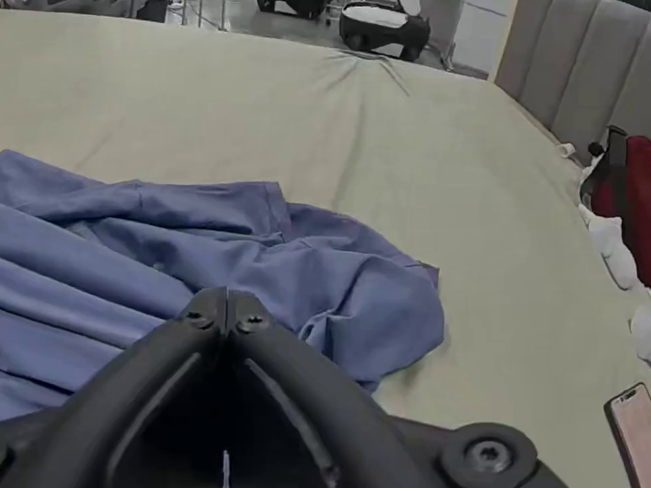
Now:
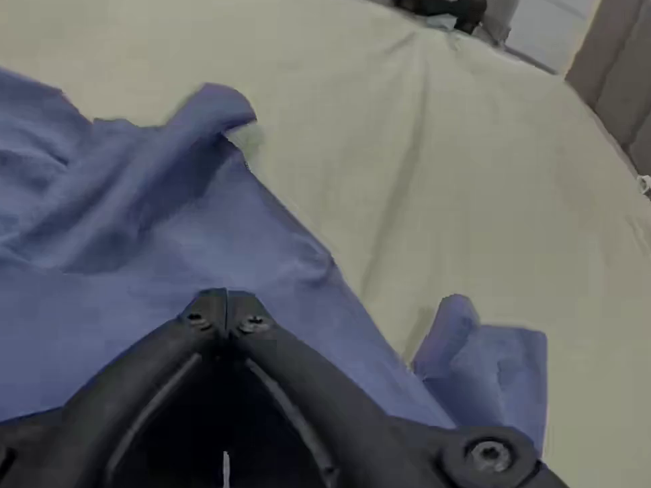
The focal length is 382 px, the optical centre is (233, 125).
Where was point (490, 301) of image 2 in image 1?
[420, 240]
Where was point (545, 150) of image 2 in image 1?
[467, 141]
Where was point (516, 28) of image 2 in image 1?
[458, 43]
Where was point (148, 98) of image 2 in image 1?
[162, 141]
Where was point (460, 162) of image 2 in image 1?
[392, 158]
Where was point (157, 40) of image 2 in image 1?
[156, 99]
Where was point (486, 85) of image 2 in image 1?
[416, 100]
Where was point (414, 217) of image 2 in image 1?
[358, 195]
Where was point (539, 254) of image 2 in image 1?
[459, 211]
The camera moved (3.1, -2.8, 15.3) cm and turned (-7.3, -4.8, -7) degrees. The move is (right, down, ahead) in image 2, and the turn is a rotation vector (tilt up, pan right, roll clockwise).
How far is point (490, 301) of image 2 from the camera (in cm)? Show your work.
Match in image 1: (420, 240)
Lens distortion: too large to triangulate
Depth ~ 23.1 cm
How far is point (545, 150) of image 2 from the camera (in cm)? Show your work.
Match in image 1: (467, 141)
Lens distortion: too large to triangulate
Depth ~ 43.0 cm
